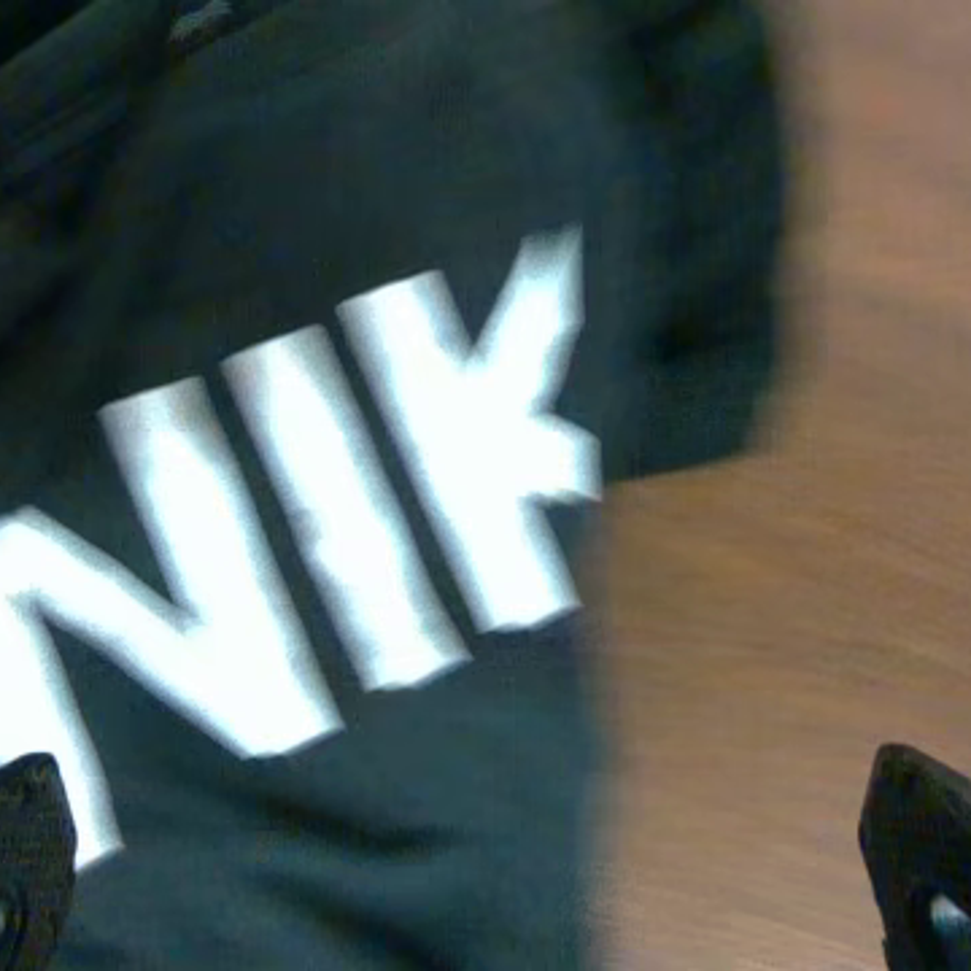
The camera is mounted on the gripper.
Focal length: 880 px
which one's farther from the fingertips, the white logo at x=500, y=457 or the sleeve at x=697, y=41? sleeve
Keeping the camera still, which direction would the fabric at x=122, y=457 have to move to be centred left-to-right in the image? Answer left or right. right
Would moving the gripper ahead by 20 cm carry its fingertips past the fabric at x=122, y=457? Yes.
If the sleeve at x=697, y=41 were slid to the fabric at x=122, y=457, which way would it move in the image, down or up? down
